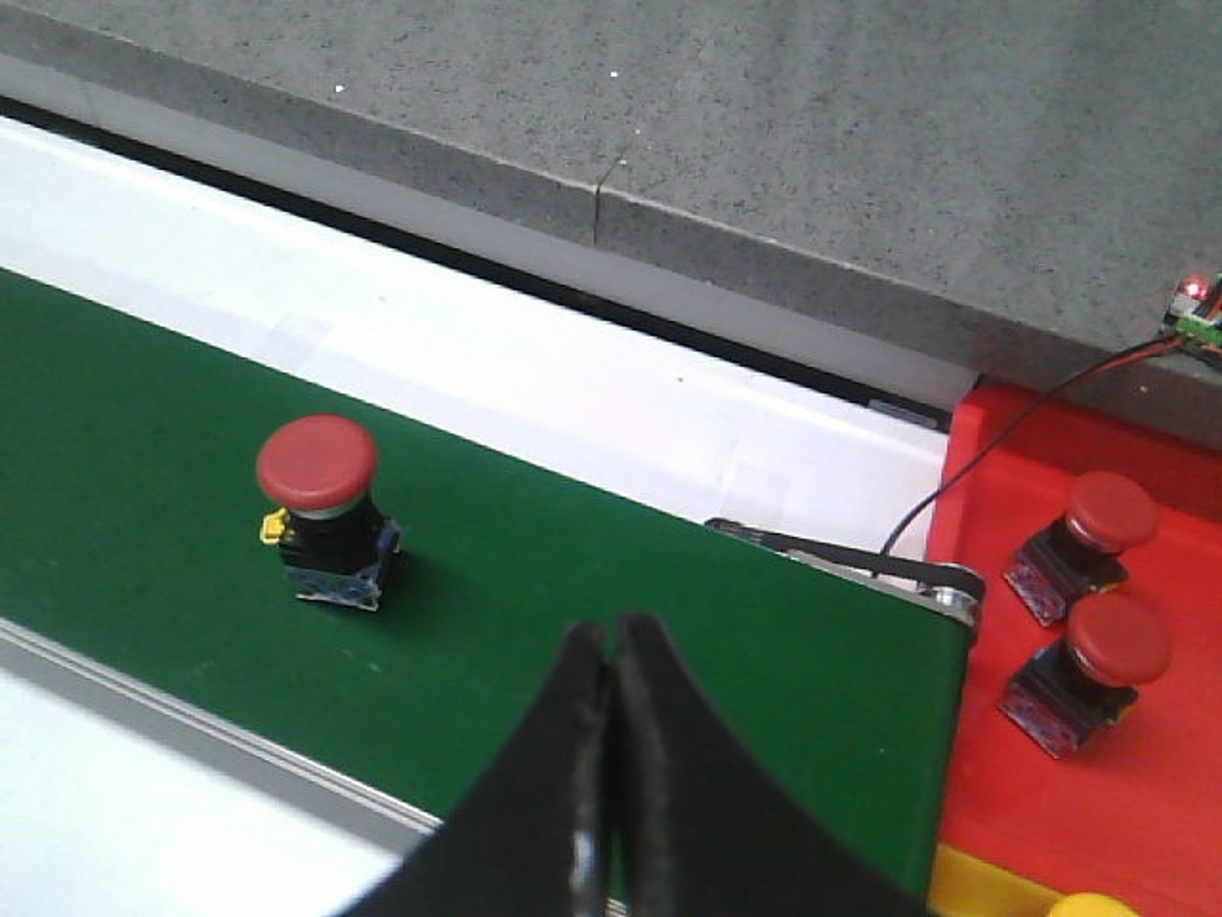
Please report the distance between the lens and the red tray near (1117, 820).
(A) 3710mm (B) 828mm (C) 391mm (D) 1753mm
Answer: C
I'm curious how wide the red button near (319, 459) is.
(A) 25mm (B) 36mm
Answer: B
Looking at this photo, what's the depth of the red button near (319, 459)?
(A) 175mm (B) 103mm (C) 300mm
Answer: C
